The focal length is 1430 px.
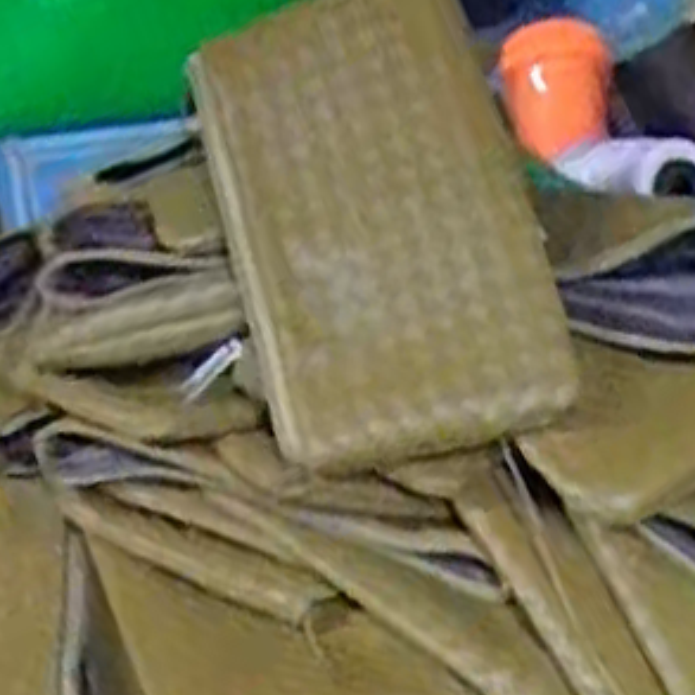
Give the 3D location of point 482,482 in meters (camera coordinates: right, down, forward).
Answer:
(0.052, 0.052, 0.542)

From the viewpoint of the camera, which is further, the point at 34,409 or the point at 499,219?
the point at 34,409

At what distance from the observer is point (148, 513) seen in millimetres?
569

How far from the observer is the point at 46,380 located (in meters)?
0.59

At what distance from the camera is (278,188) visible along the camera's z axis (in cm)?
55.6

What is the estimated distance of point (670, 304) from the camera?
1.845ft

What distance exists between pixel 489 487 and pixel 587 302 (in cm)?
8.4

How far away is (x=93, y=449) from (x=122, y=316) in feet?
0.19

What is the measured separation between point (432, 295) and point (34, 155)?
687 mm

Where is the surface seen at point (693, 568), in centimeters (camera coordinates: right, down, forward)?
(13.2, 8.4, 53.7)

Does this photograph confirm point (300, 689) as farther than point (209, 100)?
No

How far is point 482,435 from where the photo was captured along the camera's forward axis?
529 millimetres

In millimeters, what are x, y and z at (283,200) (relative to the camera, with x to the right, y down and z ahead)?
(-24, -56, 553)

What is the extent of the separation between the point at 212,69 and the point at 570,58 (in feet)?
1.32

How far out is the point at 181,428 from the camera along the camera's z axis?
0.57 m

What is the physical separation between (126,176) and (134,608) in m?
0.23

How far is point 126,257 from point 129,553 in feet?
0.42

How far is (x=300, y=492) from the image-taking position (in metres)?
0.53

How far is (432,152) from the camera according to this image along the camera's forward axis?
1.849ft

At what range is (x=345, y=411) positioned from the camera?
528 mm
